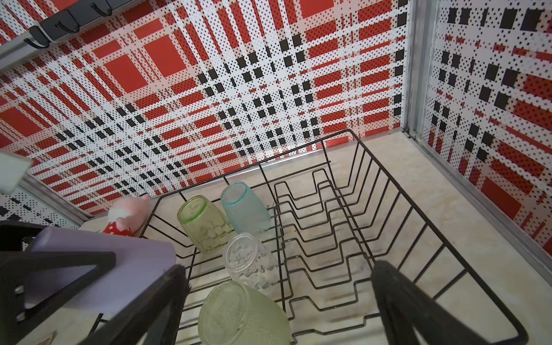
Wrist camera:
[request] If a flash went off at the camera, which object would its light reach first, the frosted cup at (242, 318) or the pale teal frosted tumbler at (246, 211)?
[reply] the frosted cup
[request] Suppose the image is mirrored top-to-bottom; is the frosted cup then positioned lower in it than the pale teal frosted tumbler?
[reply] no
